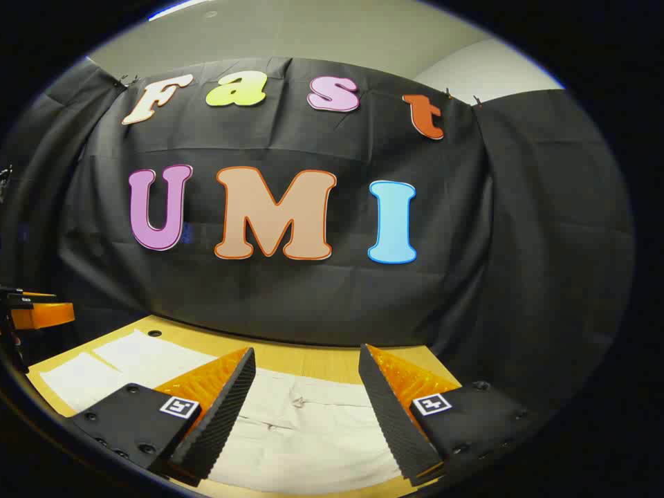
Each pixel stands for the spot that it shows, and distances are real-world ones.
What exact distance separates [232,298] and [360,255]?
0.398m

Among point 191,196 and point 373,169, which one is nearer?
point 191,196

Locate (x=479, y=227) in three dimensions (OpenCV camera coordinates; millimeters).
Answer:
(518, -86, 643)

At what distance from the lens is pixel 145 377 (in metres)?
0.270

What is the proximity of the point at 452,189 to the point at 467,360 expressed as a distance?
67.3 centimetres

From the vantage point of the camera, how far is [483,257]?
635 millimetres

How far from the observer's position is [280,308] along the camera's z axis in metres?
0.600

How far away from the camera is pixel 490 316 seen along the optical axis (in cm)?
56.2

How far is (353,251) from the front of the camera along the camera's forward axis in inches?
24.04

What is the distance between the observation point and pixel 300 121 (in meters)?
0.580

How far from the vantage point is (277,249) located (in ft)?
1.918

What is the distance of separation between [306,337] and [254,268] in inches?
11.31

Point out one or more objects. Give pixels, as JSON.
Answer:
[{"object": "legs", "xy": [126, 359]}]

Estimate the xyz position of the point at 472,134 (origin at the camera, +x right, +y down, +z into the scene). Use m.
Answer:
(0.634, -0.565, 0.696)

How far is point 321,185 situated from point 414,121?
501 millimetres

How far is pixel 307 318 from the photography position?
60.8 cm
